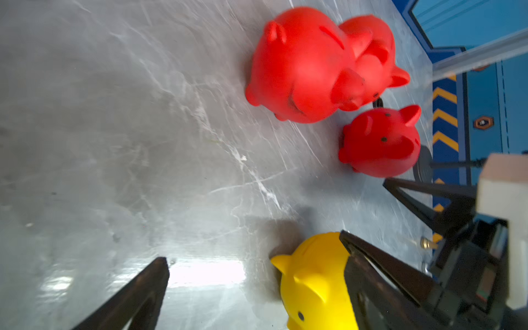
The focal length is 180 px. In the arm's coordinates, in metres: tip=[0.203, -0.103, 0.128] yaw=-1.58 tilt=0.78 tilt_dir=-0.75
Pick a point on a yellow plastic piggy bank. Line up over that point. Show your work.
Yellow plastic piggy bank: pixel (314, 293)
Spot straight below the gripper: (195, 221)
Error right in the picture ≈ 0.094 m
Error up in the picture ≈ -0.061 m
Picture right, in the arm's axes = (cos(yaw), sin(yaw)) = (cos(-1.58), sin(-1.58)) = (-0.009, -1.000)
Picture up, in the arm's axes = (-sin(yaw), cos(yaw)) = (1.000, -0.009)
Move = error right * picture right + error up * picture up = 0.094 * (-0.009, -1.000) + (-0.061) * (1.000, -0.009) = (-0.062, -0.093) m
Target = tip + move = (0.203, -0.103) + (-0.062, -0.093) = (0.141, -0.196) m
Length of the move = sqrt((-0.062)^2 + (-0.093)^2) = 0.112 m
Already lined up (within 0.02 m)? 0.112 >= 0.02, so no
